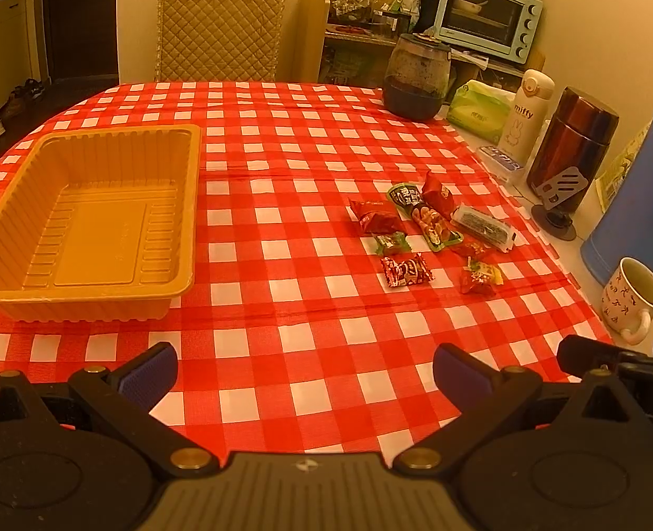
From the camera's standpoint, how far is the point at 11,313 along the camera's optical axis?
0.838 feet

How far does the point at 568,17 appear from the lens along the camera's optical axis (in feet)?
3.37

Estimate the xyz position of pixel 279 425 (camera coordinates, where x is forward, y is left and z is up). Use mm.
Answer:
(272, 33, -118)

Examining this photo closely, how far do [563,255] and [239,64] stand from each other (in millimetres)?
1178

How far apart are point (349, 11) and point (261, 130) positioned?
2.972 ft

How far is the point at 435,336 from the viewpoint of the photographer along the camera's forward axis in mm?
357

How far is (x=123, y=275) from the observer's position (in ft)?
1.12

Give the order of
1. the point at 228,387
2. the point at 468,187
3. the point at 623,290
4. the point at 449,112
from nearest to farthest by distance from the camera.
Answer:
the point at 228,387 < the point at 623,290 < the point at 468,187 < the point at 449,112

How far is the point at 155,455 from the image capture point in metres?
0.06

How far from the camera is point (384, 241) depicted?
423 millimetres

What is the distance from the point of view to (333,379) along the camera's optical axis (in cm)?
30.8

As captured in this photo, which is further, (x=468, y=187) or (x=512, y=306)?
(x=468, y=187)

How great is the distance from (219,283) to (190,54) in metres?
1.13

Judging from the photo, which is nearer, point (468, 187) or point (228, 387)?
point (228, 387)

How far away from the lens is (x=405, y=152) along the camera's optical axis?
623 mm

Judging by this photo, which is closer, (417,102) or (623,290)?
(623,290)

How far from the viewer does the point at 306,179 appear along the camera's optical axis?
19.86 inches

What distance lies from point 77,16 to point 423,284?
3.34 metres

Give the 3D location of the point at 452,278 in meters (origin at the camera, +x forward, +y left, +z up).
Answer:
(0.418, -0.139, -0.015)

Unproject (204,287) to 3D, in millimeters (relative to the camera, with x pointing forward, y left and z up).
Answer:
(351, 113, -21)

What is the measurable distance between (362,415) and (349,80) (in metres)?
1.51

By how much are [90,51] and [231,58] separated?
222.5cm

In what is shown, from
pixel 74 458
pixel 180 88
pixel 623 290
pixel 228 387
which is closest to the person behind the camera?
pixel 74 458
